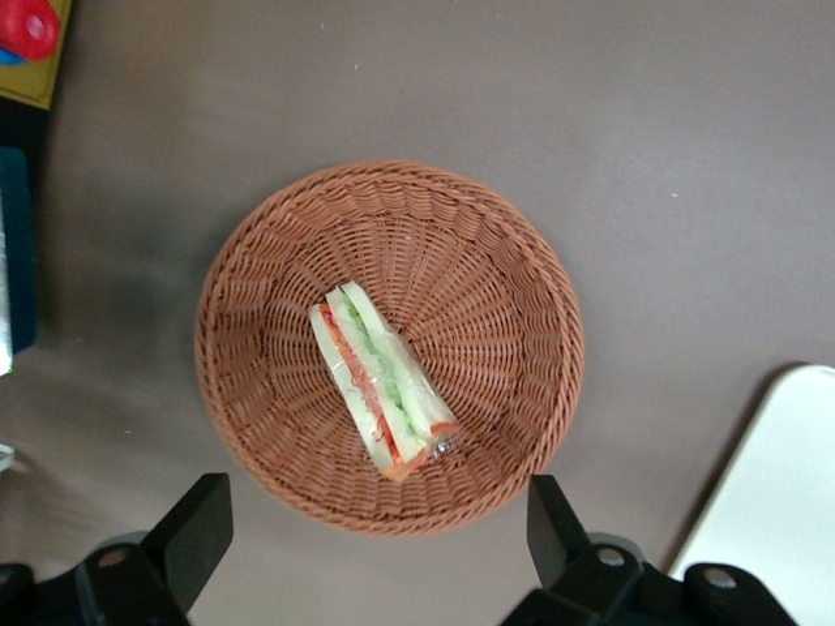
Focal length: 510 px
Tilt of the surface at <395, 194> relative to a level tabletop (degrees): 60
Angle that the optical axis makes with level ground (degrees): 78
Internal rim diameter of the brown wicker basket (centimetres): 27
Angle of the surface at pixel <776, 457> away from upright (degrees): 89
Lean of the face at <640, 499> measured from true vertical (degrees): 90
